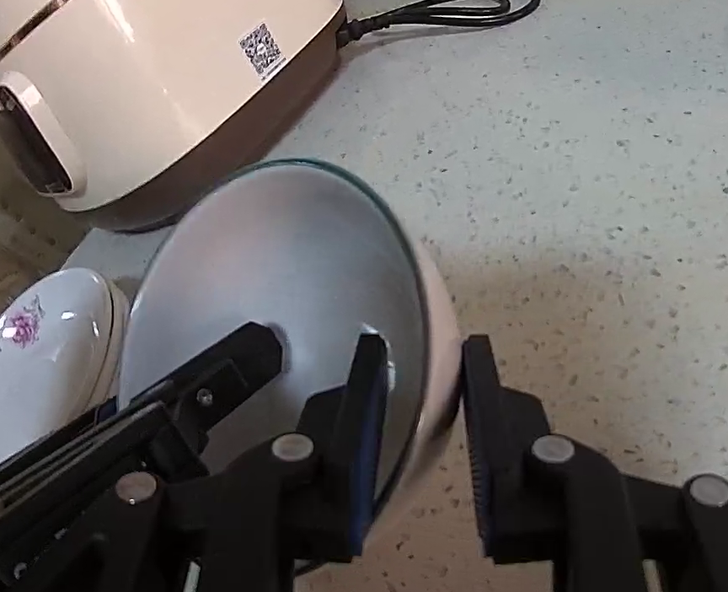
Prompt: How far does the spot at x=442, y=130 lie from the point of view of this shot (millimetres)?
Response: 223 mm

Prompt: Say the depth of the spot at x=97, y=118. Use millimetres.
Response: 228 mm

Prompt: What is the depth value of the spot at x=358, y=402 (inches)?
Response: 3.7 in

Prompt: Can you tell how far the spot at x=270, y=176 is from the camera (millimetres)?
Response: 147 mm

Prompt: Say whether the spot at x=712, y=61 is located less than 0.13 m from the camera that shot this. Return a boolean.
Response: false

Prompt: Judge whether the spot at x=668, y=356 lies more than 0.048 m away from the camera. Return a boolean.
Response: true

